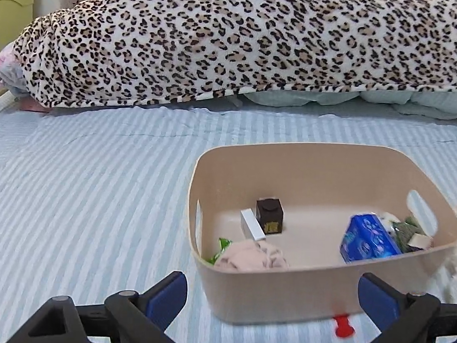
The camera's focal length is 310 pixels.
Query: To make the blue packet at (368, 239)'s bounding box enclose the dark cube at (270, 215) as well, do you extend it on the left or right side?
Result: left
Query: After releasing the blue packet at (368, 239), which way in the camera image should the wrist move to get to the dark cube at (270, 215), right or left?
Result: left
